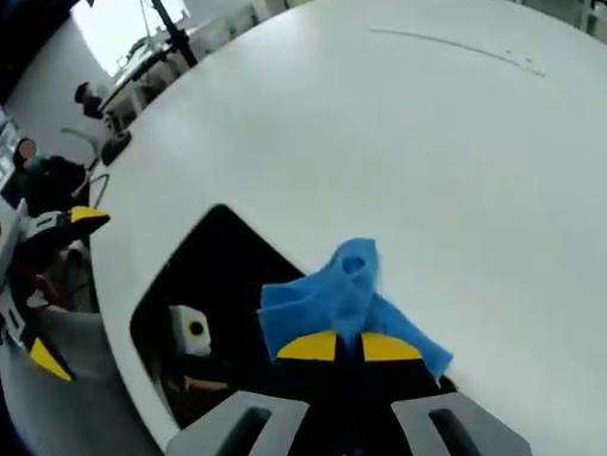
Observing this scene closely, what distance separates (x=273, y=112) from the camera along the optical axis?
26.2 cm

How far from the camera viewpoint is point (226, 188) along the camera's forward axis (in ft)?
0.74

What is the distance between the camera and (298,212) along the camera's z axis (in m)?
0.18

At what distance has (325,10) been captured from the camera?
479mm

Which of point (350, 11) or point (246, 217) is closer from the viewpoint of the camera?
point (246, 217)

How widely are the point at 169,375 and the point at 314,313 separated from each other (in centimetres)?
13.8

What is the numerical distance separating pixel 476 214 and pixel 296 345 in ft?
0.45

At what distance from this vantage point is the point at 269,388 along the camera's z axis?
64 mm

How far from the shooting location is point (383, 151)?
185mm

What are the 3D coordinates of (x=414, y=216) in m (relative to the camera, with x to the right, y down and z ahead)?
(0.072, -0.008, 0.152)

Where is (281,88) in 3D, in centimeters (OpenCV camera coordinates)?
(-3.3, -17.8, 28.8)

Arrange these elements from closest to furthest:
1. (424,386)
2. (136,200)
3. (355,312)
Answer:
(424,386), (355,312), (136,200)

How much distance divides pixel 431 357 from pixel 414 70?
286 mm

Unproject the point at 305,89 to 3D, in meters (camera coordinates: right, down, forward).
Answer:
(-0.002, -0.164, 0.268)

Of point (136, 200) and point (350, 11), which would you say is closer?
point (136, 200)

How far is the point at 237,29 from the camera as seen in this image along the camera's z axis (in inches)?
122.02

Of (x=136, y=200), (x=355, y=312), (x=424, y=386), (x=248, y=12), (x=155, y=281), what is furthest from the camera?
(x=248, y=12)

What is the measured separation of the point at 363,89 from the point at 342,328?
0.24 m

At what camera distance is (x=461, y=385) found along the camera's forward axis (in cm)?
9.6

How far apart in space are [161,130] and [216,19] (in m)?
4.08

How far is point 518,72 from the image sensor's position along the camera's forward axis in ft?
0.60

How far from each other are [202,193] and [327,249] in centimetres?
14.6

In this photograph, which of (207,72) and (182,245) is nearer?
(182,245)
